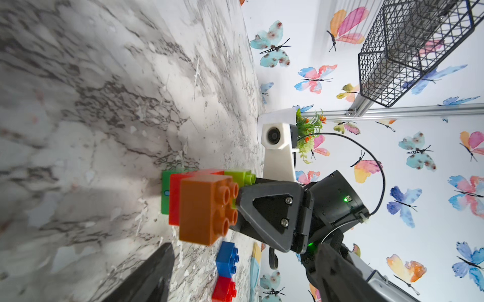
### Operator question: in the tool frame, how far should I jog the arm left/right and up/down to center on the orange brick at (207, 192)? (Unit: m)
left 0.019 meters; up 0.031 meters

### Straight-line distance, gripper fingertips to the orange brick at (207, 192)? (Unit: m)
approximately 0.038 meters

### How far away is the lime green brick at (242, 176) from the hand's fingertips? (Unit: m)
approximately 0.062 meters

